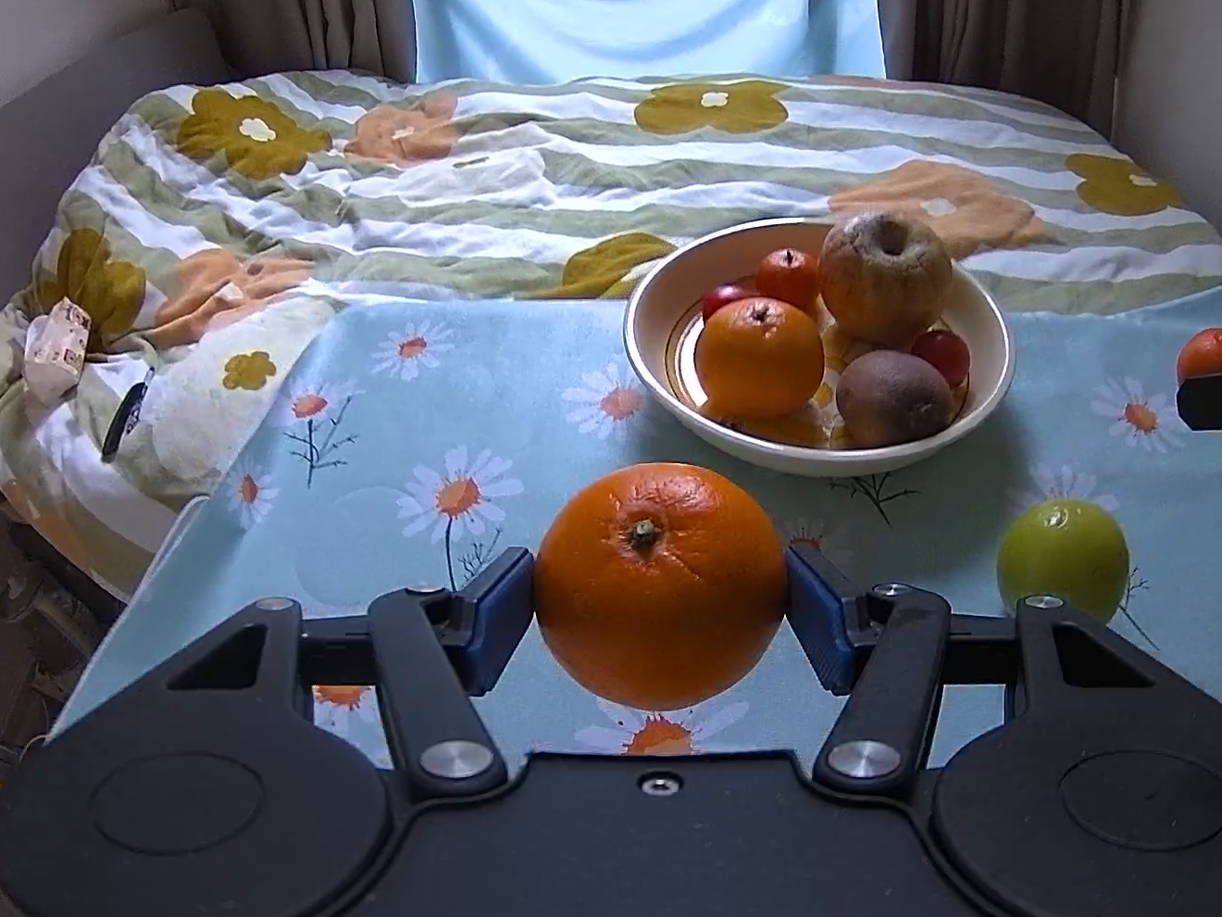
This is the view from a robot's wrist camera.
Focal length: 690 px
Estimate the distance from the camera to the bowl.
377 millimetres
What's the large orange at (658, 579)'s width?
52 millimetres
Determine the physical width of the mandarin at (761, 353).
59 millimetres
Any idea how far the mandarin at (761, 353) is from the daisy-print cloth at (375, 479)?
200 millimetres
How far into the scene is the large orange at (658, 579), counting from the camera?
125 millimetres
